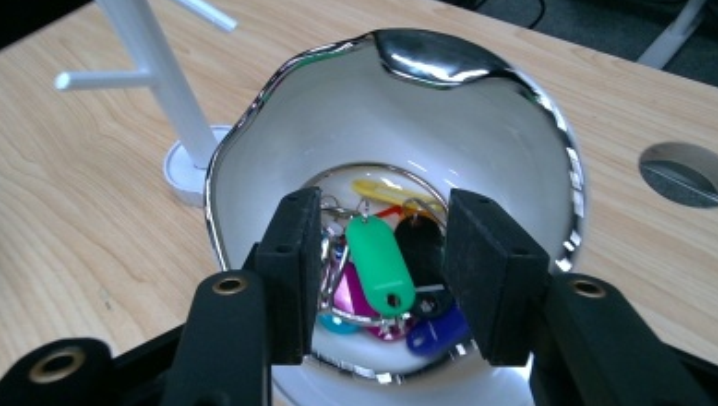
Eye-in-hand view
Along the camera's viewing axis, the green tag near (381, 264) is 16.8 centimetres out.
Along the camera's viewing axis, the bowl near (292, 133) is 18.2 centimetres out.
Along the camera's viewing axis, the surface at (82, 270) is 23.6 centimetres out.
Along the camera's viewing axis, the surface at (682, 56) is 126.5 centimetres out.
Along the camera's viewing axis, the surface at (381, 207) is 19.4 centimetres out.
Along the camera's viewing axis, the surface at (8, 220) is 26.6 centimetres out.
